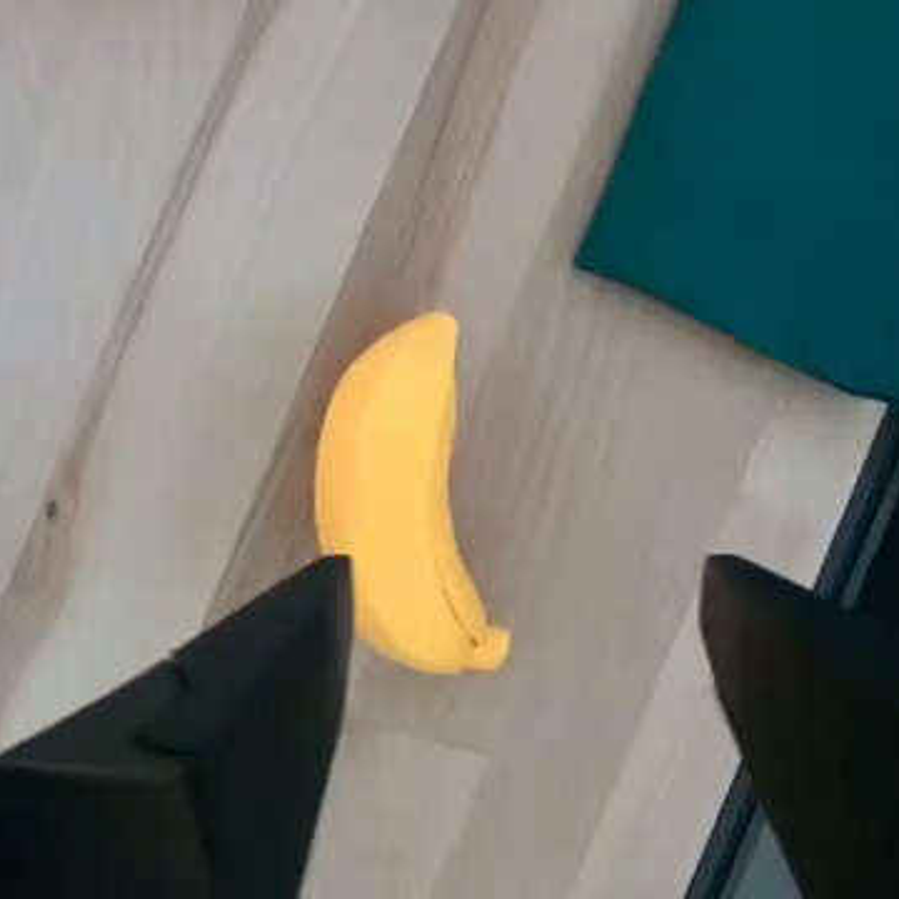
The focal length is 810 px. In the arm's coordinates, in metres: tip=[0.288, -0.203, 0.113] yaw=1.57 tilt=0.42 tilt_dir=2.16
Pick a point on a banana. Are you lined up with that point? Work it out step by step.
Banana: at (400, 495)
Going straight down, the gripper lands at: (370, 492)
Error right in the image ≈ 0.008 m
Error up in the image ≈ -0.002 m
Image right, in the arm's axes = (cos(yaw), sin(yaw)) = (cos(1.57), sin(1.57)) = (0.001, 1.000)
Image up, in the arm's axes = (-sin(yaw), cos(yaw)) = (-1.000, 0.001)
Move = error right × image right + error up × image up = 0.008 × (0.001, 1.000) + (-0.002) × (-1.000, 0.001) = (0.002, 0.008) m
Target = tip + move = (0.288, -0.203) + (0.002, 0.008) = (0.290, -0.195) m
Distance to move = √(0.002² + 0.008²) = 0.008 m
Lined up (within 0.02 m)? 0.008 < 0.02, so yes
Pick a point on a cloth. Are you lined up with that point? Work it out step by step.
Cloth: at (805, 173)
Going straight down, the gripper lands at: (370, 492)
Error right in the image ≈ 0.140 m
Error up in the image ≈ 0.087 m
Image right, in the arm's axes = (cos(yaw), sin(yaw)) = (cos(1.57), sin(1.57)) = (0.001, 1.000)
Image up, in the arm's axes = (-sin(yaw), cos(yaw)) = (-1.000, 0.001)
Move = error right × image right + error up × image up = 0.140 × (0.001, 1.000) + 0.087 × (-1.000, 0.001) = (-0.087, 0.140) m
Target = tip + move = (0.288, -0.203) + (-0.087, 0.140) = (0.201, -0.063) m
Distance to move = √((-0.087)² + 0.140²) = 0.165 m
Lined up (within 0.02 m)? 0.165 ≥ 0.02, so no
